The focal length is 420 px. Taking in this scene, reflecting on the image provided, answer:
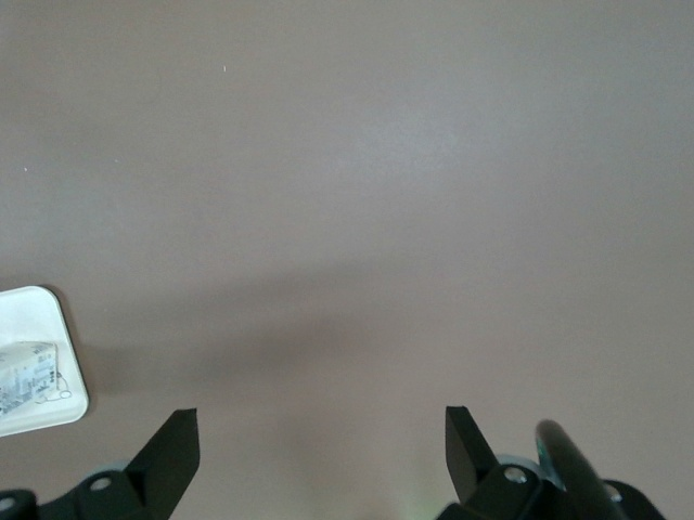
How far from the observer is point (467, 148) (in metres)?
0.59

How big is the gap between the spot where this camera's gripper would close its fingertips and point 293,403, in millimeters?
518

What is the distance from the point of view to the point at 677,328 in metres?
0.62

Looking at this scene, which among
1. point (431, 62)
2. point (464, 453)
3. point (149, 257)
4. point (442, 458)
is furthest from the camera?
point (442, 458)

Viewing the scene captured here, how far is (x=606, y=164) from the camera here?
58.9cm

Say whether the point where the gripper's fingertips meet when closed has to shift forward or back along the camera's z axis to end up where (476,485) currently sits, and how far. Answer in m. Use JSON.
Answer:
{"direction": "back", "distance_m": 0.047}

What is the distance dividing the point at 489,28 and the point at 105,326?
0.70 metres

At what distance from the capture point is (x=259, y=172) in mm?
600

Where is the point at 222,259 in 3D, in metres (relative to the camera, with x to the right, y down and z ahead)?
(-0.187, -0.003, 0.619)

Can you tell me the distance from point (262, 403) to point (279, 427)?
4.7 cm

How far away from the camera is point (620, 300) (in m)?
0.62

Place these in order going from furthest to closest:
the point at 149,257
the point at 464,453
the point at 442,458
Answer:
the point at 442,458, the point at 149,257, the point at 464,453

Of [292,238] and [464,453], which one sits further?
[292,238]

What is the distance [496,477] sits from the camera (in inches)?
4.26

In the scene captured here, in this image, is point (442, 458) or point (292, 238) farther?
point (442, 458)

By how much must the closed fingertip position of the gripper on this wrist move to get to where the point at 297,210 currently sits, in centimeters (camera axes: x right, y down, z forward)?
(-6.4, -13.3, 44.3)

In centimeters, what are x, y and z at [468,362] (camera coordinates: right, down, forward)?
(18.1, 15.3, 63.6)

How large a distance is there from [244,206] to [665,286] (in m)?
0.63

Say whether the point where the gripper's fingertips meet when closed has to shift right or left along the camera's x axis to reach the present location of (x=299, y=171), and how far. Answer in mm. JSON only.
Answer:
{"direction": "left", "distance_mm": 60}

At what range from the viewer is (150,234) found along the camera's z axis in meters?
0.61

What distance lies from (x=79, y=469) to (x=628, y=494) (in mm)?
817

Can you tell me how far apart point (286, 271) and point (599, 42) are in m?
0.54

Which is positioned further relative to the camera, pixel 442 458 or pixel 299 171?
pixel 442 458

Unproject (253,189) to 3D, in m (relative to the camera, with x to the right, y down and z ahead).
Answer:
(-0.139, -0.105, 0.603)

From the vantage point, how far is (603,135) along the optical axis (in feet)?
1.91

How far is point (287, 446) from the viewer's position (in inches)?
26.05

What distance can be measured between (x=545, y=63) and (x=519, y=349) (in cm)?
41.0
